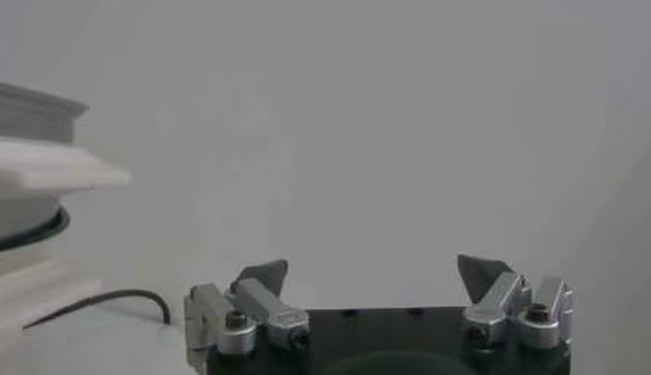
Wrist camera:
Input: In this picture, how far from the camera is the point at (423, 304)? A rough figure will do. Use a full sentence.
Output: Seen from the camera, the point at (423, 304) lies at a depth of 0.52 m.
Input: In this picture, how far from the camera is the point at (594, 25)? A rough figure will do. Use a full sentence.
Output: Seen from the camera, the point at (594, 25) lies at a depth of 0.50 m.
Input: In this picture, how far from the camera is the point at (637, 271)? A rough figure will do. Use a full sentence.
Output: Seen from the camera, the point at (637, 271) lies at a depth of 0.50 m.
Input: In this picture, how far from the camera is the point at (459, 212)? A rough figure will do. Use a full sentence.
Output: Seen from the camera, the point at (459, 212) lies at a depth of 0.52 m.
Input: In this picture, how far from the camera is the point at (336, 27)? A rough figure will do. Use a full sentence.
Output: Seen from the camera, the point at (336, 27) lies at a depth of 0.52 m.
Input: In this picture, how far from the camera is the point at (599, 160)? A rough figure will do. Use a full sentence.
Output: Seen from the camera, the point at (599, 160) lies at a depth of 0.51 m.
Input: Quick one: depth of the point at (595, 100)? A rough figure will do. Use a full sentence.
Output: From the viewpoint of this photo, the point at (595, 100) is 0.50 m away.
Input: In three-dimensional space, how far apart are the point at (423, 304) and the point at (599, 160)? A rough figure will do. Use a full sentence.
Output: The actual distance between the point at (423, 304) and the point at (599, 160) is close to 0.26 m.
